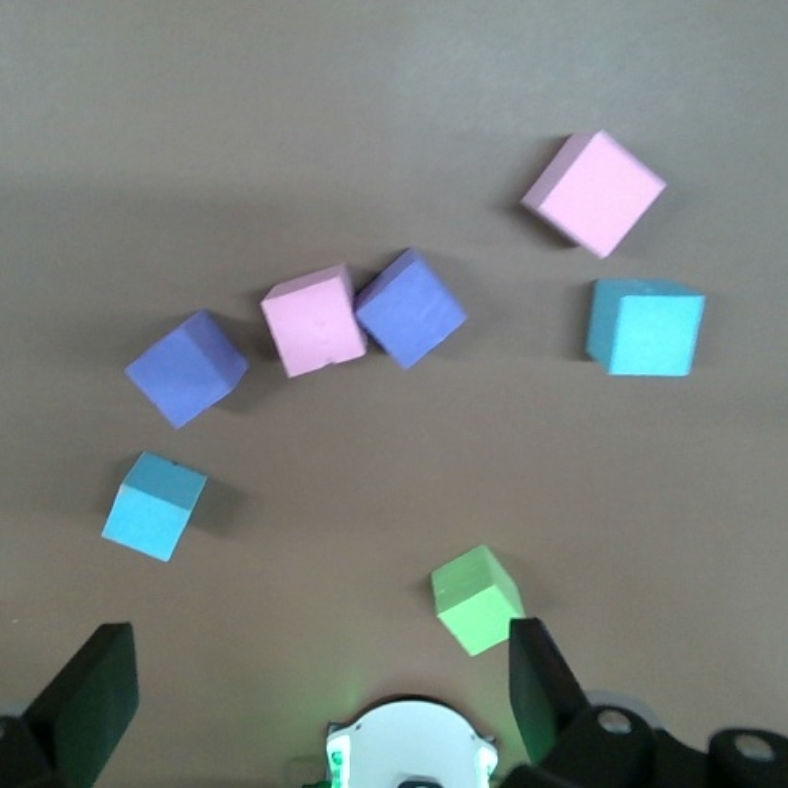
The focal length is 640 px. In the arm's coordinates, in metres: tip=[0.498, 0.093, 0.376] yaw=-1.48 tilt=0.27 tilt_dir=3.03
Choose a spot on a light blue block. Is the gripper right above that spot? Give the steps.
Light blue block: pixel (645, 320)
Going straight down, the gripper lands at: (370, 314)
Error right in the picture ≈ 0.199 m
Error up in the picture ≈ -0.005 m
Picture right, in the arm's axes = (cos(yaw), sin(yaw)) = (cos(-1.48), sin(-1.48)) = (0.091, -0.996)
Picture up, in the arm's axes = (-sin(yaw), cos(yaw)) = (0.996, 0.091)
Move = error right * picture right + error up * picture up = 0.199 * (0.091, -0.996) + (-0.005) * (0.996, 0.091) = (0.013, -0.199) m
Goal = tip + move = (0.498, 0.093) + (0.013, -0.199) = (0.511, -0.106) m
Distance to move = sqrt(0.013^2 + (-0.199)^2) = 0.199 m
Lined up (within 0.02 m)? 0.199 >= 0.02, so no
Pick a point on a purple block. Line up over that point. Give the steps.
Purple block: pixel (192, 368)
Going straight down, the gripper lands at: (370, 314)
Error right in the picture ≈ -0.134 m
Error up in the picture ≈ -0.041 m
Picture right, in the arm's axes = (cos(yaw), sin(yaw)) = (cos(-1.48), sin(-1.48)) = (0.091, -0.996)
Picture up, in the arm's axes = (-sin(yaw), cos(yaw)) = (0.996, 0.091)
Move = error right * picture right + error up * picture up = -0.134 * (0.091, -0.996) + (-0.041) * (0.996, 0.091) = (-0.053, 0.130) m
Goal = tip + move = (0.498, 0.093) + (-0.053, 0.130) = (0.445, 0.223) m
Distance to move = sqrt((-0.053)^2 + 0.130^2) = 0.140 m
Lined up before the move (within 0.02 m)? 0.140 >= 0.02, so no
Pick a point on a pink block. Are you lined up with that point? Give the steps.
Pink block: pixel (595, 192)
Going straight down, the gripper lands at: (370, 314)
Error right in the picture ≈ 0.150 m
Error up in the picture ≈ 0.084 m
Picture right, in the arm's axes = (cos(yaw), sin(yaw)) = (cos(-1.48), sin(-1.48)) = (0.091, -0.996)
Picture up, in the arm's axes = (-sin(yaw), cos(yaw)) = (0.996, 0.091)
Move = error right * picture right + error up * picture up = 0.150 * (0.091, -0.996) + 0.084 * (0.996, 0.091) = (0.097, -0.142) m
Goal = tip + move = (0.498, 0.093) + (0.097, -0.142) = (0.595, -0.049) m
Distance to move = sqrt(0.097^2 + (-0.142)^2) = 0.172 m
Lined up (within 0.02 m)? 0.172 >= 0.02, so no
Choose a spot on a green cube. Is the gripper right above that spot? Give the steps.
Green cube: pixel (478, 595)
Going straight down, the gripper lands at: (370, 314)
Error right in the picture ≈ 0.092 m
Error up in the picture ≈ -0.253 m
Picture right, in the arm's axes = (cos(yaw), sin(yaw)) = (cos(-1.48), sin(-1.48)) = (0.091, -0.996)
Picture up, in the arm's axes = (-sin(yaw), cos(yaw)) = (0.996, 0.091)
Move = error right * picture right + error up * picture up = 0.092 * (0.091, -0.996) + (-0.253) * (0.996, 0.091) = (-0.244, -0.115) m
Goal = tip + move = (0.498, 0.093) + (-0.244, -0.115) = (0.254, -0.022) m
Distance to move = sqrt((-0.244)^2 + (-0.115)^2) = 0.270 m
Lined up (within 0.02 m)? 0.270 >= 0.02, so no
